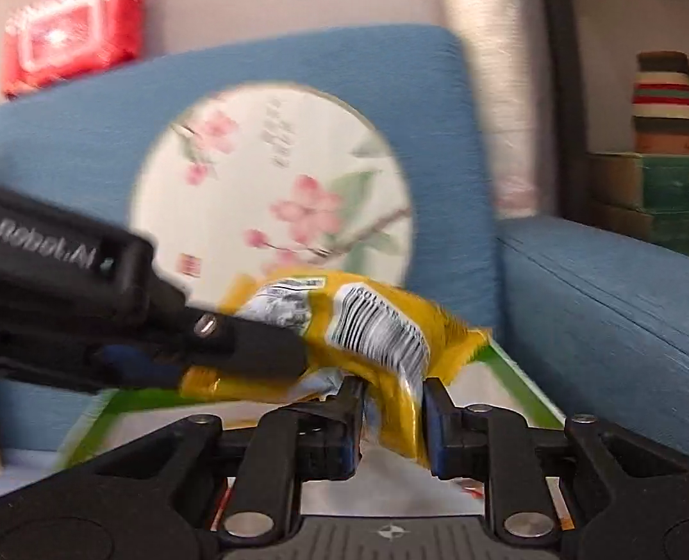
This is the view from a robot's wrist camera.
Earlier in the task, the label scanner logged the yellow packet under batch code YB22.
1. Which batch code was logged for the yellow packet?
The yellow packet was logged under batch code YB22.
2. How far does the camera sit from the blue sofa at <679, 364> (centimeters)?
14.9 centimetres
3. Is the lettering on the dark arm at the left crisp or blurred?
Somewhat blurred
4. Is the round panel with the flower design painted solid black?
No
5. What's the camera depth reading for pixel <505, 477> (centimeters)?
6.8 centimetres
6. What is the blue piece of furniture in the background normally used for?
It is normally used for sitting on.
